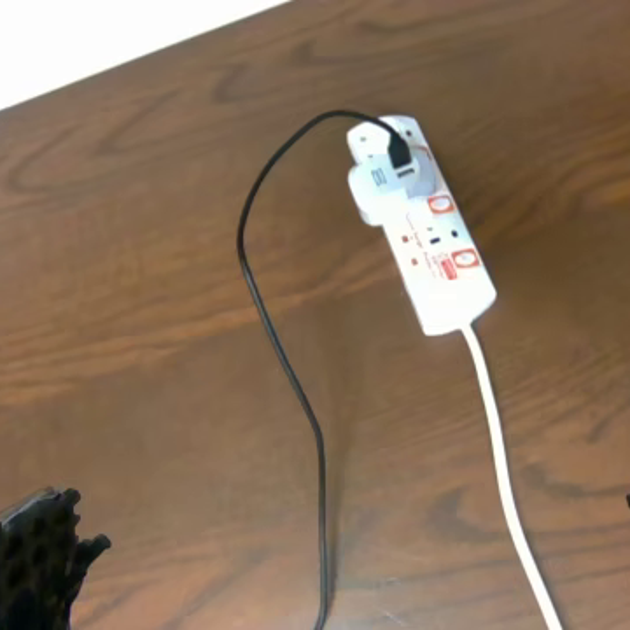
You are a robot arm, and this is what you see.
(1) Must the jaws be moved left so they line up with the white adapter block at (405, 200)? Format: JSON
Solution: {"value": false}
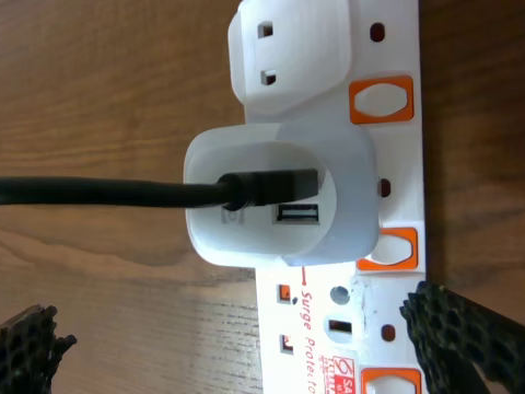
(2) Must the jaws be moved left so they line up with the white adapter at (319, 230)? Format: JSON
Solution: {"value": false}
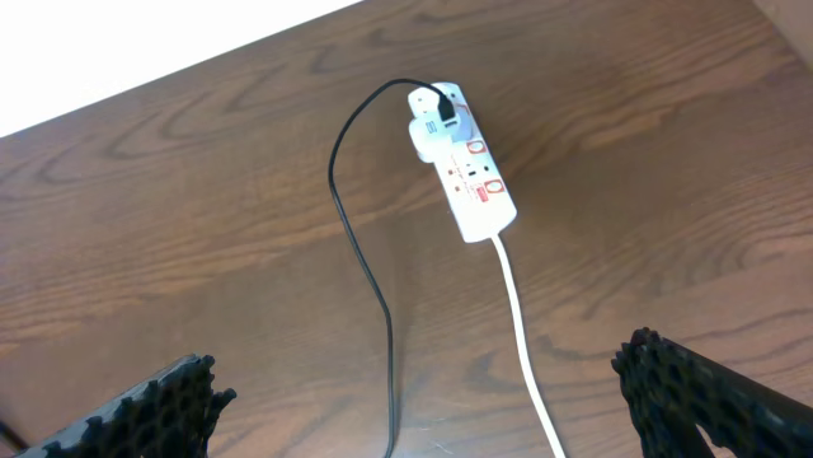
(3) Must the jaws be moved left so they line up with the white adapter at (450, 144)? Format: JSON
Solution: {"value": false}
